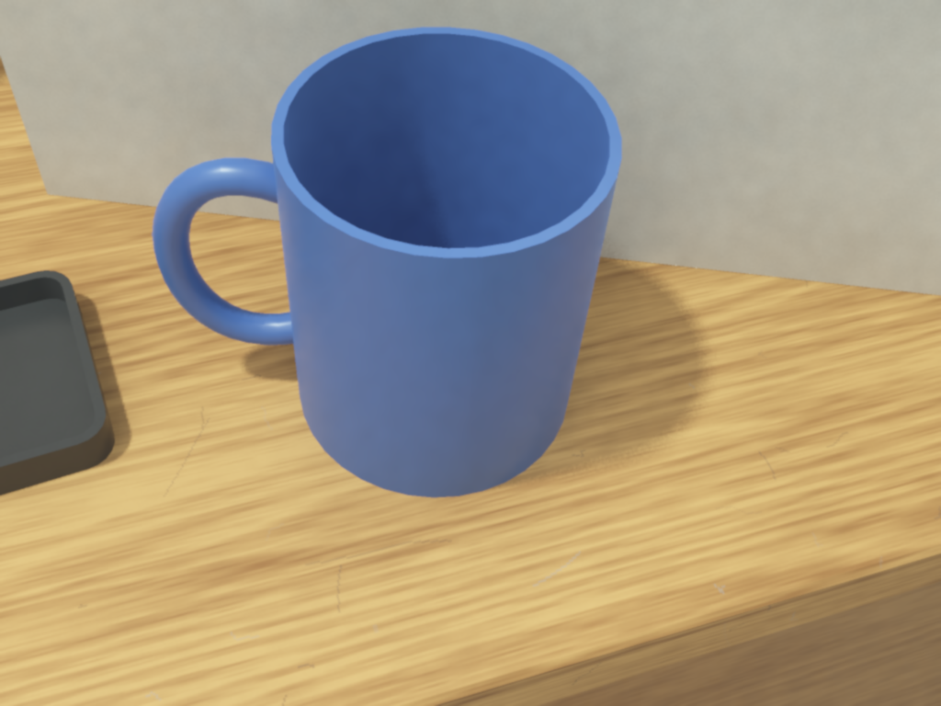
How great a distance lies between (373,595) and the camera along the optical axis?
302 mm

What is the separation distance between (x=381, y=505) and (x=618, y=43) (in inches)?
6.10

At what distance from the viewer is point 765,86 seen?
0.33 metres

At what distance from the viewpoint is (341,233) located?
0.805ft

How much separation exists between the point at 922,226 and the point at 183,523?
260 millimetres

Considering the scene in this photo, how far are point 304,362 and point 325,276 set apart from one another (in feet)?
0.17

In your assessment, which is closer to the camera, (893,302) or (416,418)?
(416,418)

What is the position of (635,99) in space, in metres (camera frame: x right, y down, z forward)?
(0.052, -0.079, 0.334)

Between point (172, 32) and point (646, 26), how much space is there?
145mm

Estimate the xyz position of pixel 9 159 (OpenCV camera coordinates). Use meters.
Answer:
(-0.174, -0.073, 0.404)

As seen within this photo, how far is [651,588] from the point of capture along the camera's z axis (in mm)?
308

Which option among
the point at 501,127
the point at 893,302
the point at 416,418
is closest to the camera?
the point at 416,418

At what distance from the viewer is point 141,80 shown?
1.141 ft

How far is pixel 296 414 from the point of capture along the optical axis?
33.9cm

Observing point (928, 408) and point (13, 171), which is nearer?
point (928, 408)

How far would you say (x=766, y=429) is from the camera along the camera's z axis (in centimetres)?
34.6

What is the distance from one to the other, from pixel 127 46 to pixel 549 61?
0.14 m

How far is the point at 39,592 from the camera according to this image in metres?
0.30

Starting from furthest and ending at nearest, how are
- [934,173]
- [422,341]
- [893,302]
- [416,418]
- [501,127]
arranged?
1. [893,302]
2. [934,173]
3. [501,127]
4. [416,418]
5. [422,341]

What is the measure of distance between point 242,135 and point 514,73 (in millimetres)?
109

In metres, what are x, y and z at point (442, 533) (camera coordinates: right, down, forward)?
(-0.008, 0.053, 0.315)

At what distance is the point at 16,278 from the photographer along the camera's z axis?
350 mm

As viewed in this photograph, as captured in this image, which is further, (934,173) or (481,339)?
(934,173)
